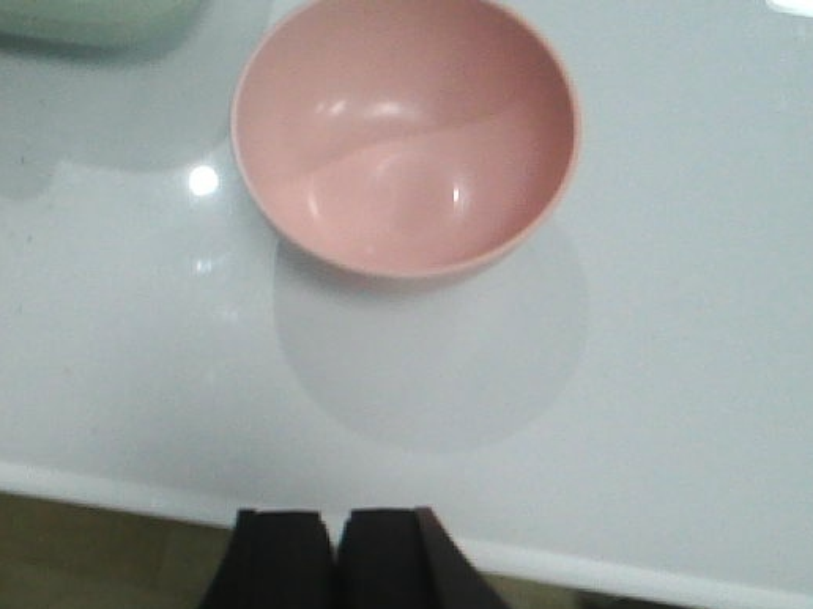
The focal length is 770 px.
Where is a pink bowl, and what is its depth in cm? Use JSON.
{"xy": [405, 129], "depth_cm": 36.0}
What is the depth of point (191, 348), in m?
0.336
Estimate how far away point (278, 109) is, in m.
0.335
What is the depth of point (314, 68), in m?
0.340
